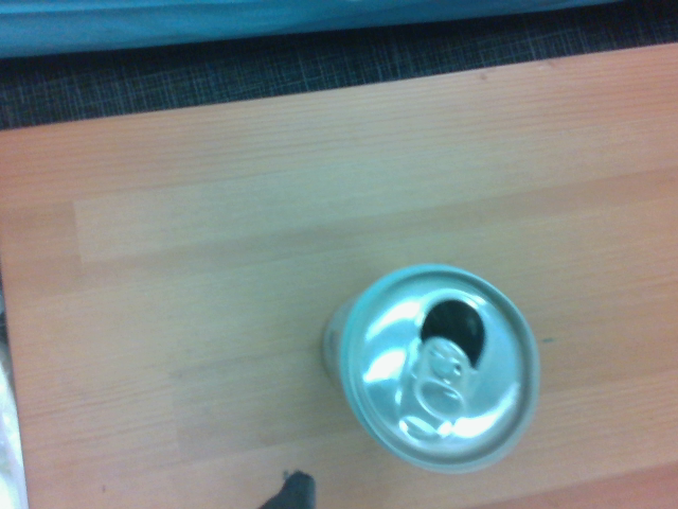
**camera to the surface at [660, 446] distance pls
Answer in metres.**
0.320 metres

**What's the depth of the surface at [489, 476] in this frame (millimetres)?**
310 millimetres

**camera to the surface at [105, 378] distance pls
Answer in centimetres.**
30.3 centimetres

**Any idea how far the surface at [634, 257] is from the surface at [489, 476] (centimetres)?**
13.5 centimetres

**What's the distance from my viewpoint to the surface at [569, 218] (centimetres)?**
33.8 centimetres

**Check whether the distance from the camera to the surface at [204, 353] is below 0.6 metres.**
yes

